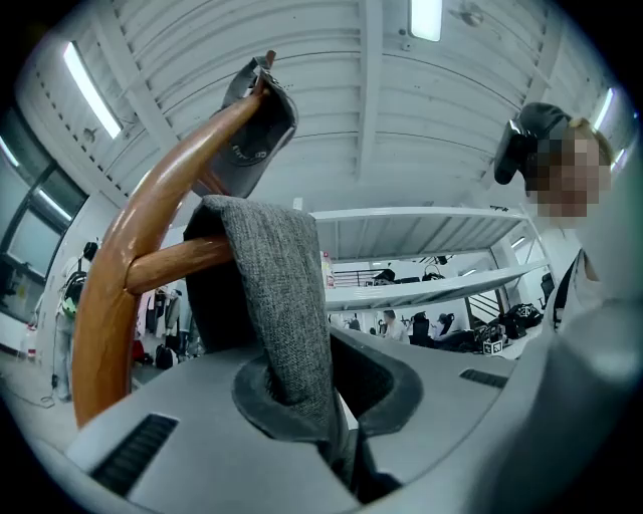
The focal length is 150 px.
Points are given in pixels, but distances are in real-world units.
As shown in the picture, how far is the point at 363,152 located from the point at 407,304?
1.388 m

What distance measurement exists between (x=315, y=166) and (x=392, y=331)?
255.8cm

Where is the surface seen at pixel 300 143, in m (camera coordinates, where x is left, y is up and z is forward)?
(0.198, 1.147, 1.316)

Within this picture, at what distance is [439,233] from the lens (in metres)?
0.953

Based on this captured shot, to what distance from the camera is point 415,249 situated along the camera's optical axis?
3.860 ft

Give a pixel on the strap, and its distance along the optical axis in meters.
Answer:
(277, 291), 0.068 meters

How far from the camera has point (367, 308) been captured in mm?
1091

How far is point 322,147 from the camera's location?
1.359 metres

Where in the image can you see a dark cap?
(251,130)

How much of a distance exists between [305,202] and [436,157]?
174.0cm

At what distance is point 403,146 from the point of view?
50.48 inches

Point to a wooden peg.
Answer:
(165, 263)

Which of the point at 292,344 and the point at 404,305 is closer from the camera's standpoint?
the point at 292,344

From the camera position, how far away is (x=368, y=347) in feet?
0.238

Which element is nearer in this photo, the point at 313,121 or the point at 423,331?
the point at 313,121

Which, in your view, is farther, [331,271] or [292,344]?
[331,271]

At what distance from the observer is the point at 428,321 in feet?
7.124

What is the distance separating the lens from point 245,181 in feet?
0.579

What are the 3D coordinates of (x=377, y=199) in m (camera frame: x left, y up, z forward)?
(-0.782, 0.792, 1.950)

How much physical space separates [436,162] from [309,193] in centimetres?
162.9
